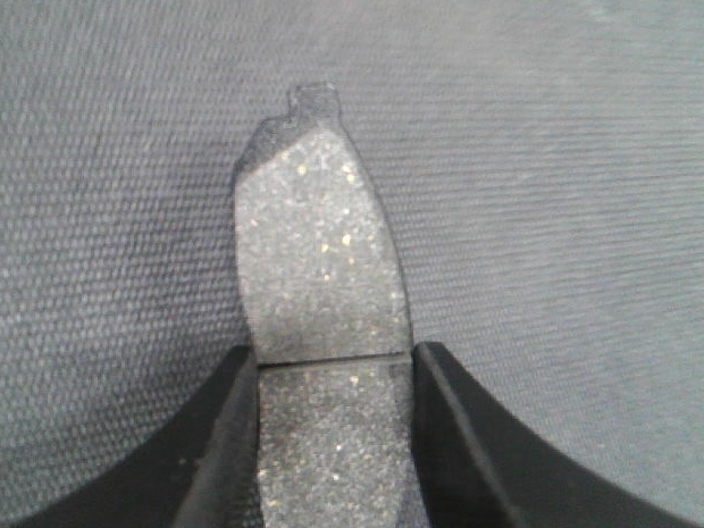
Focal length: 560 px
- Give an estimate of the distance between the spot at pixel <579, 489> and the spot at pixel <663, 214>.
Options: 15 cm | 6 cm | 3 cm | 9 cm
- 15 cm
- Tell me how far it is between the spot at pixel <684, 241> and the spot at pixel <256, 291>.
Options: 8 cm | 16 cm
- 16 cm
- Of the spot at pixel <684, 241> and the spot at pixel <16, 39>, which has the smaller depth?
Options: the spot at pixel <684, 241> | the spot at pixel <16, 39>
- the spot at pixel <16, 39>
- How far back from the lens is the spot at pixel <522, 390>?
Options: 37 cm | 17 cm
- 17 cm
